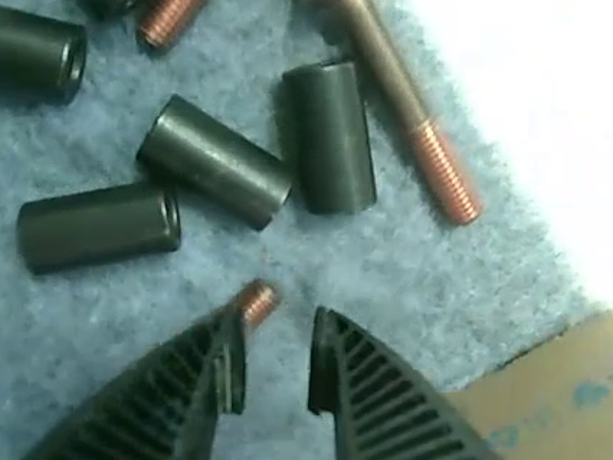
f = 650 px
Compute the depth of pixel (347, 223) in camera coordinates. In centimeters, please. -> Approximately 16.8 cm.
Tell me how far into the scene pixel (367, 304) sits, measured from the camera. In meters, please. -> Somewhere near 0.174 m.
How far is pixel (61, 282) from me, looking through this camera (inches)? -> It's 6.4 in away.
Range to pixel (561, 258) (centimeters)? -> It's roughly 17.8 cm from the lens.
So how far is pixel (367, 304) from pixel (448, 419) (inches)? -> It's about 3.1 in.
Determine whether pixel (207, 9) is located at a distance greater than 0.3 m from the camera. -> no
